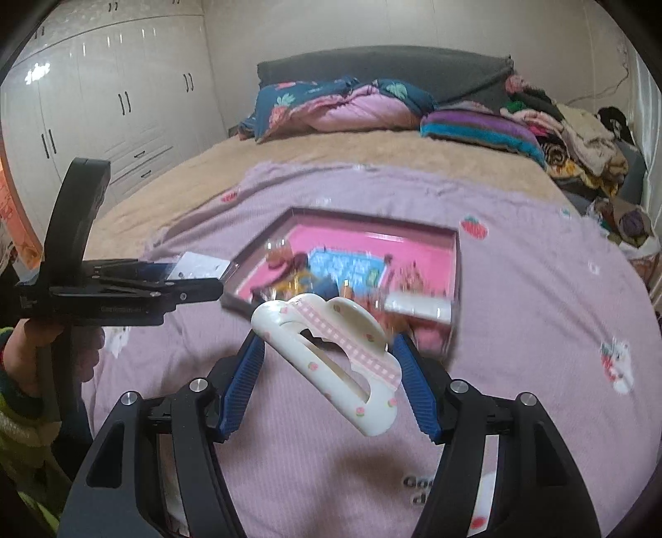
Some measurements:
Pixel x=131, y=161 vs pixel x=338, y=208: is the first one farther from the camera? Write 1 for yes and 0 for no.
1
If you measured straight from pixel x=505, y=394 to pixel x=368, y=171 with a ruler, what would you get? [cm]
59.6
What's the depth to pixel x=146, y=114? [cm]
153.1
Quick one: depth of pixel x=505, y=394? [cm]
19.2
